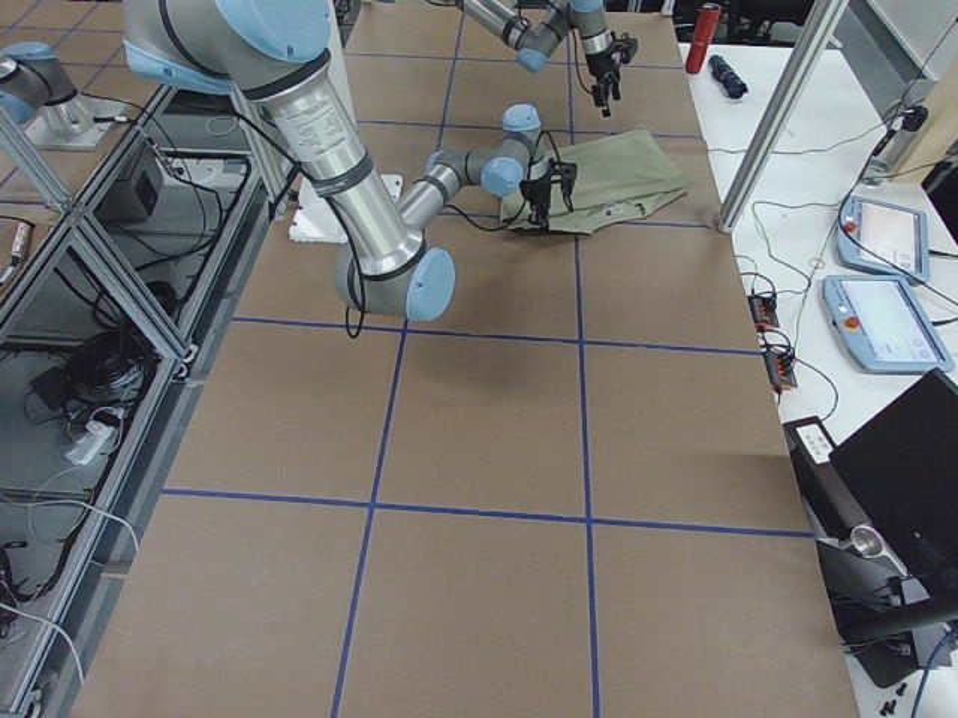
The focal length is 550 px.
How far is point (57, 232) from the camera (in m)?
1.491
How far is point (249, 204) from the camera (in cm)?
260.9
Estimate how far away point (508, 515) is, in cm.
101.3
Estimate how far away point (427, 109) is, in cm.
177.3
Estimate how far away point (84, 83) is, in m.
1.900
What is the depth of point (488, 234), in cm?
143.9
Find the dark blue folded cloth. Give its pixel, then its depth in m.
(728, 77), 2.022 m
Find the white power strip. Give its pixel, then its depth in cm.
(87, 446), 185.6 cm
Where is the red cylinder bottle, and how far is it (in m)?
(707, 24), 1.951 m
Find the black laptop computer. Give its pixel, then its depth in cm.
(895, 476), 89.1 cm
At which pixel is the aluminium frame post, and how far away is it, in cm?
(822, 26), 102.1 cm
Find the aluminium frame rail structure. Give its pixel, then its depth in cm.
(113, 290), 175.5 cm
